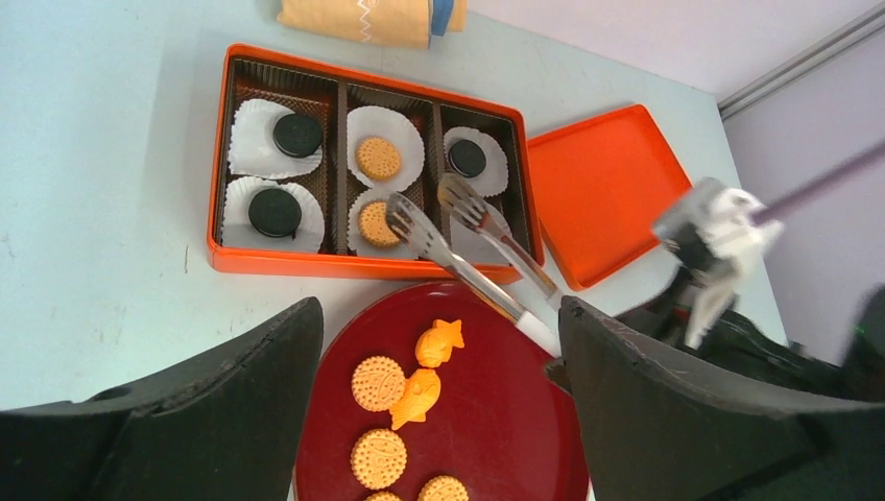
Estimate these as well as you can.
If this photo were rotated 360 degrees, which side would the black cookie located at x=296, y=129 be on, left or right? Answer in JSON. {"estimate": "left"}
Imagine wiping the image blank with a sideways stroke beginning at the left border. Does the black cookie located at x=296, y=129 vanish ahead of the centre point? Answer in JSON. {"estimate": "yes"}
